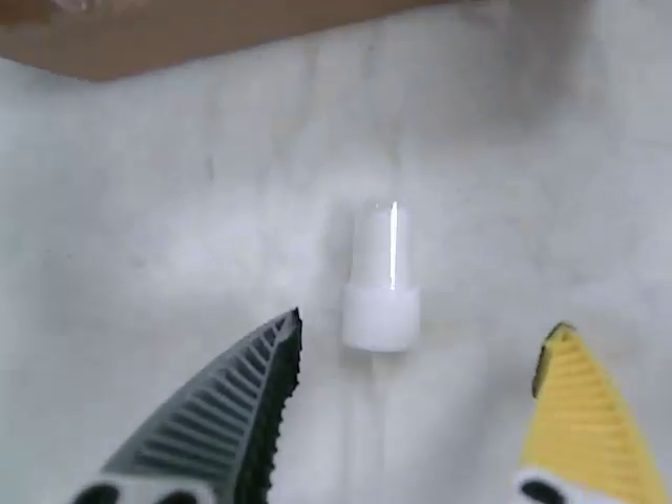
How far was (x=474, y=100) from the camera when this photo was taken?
14.8 centimetres

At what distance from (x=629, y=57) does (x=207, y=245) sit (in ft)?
0.473

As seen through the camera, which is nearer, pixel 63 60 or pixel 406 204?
pixel 63 60

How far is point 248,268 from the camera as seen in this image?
158 millimetres

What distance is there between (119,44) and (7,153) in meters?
0.070

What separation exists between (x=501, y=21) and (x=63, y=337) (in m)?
0.178

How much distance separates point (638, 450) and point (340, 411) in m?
0.096

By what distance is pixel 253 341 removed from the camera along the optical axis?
0.385 ft

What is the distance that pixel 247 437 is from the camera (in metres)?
0.088

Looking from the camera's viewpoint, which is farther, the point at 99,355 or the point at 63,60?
the point at 99,355

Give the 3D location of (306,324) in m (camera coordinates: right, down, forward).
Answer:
(-0.010, 0.024, 0.159)

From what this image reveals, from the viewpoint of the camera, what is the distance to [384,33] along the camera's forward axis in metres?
0.148

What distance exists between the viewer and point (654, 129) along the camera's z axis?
0.475 feet

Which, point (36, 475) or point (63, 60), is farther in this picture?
point (36, 475)

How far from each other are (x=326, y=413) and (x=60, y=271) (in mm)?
103

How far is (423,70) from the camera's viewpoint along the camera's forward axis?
5.84 inches

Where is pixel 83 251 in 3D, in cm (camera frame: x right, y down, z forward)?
(-8.6, 0.0, 16.2)

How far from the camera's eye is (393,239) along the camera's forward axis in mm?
146

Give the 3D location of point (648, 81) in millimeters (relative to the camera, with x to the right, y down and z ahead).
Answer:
(94, -52, 144)

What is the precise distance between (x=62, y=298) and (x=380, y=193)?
11.5 cm

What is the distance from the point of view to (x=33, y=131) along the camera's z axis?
0.525ft
